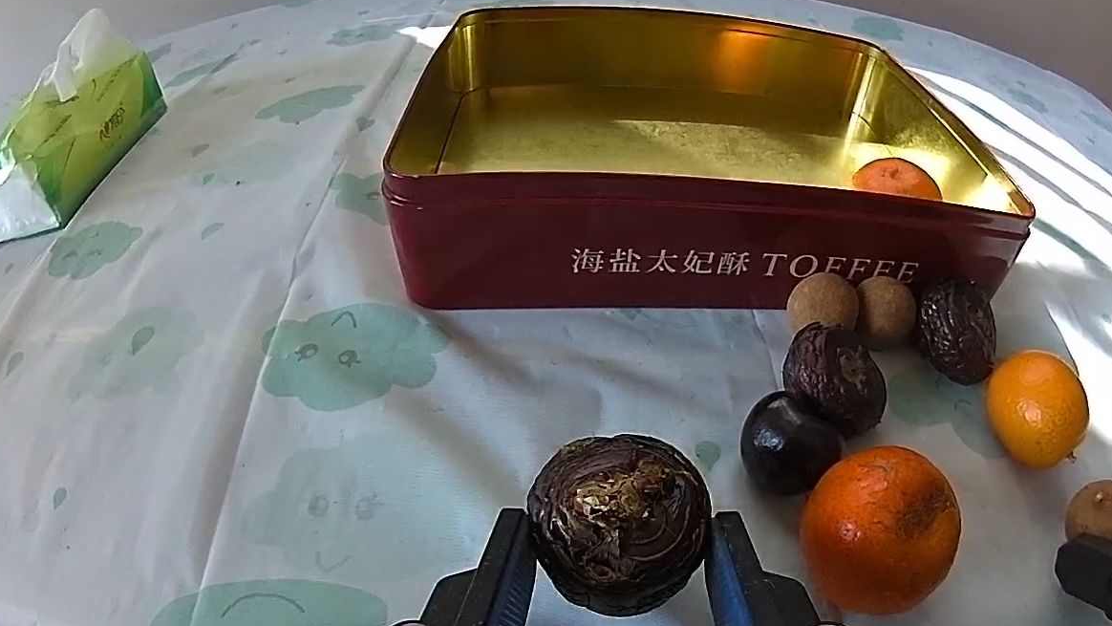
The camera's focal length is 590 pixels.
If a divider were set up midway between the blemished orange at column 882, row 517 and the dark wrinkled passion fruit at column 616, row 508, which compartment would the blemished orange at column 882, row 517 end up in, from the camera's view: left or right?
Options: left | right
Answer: right
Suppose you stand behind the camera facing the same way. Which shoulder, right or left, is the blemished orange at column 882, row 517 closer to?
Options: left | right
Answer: right
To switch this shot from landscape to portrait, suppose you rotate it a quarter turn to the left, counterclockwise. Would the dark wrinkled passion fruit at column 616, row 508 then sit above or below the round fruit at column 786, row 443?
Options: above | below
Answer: below
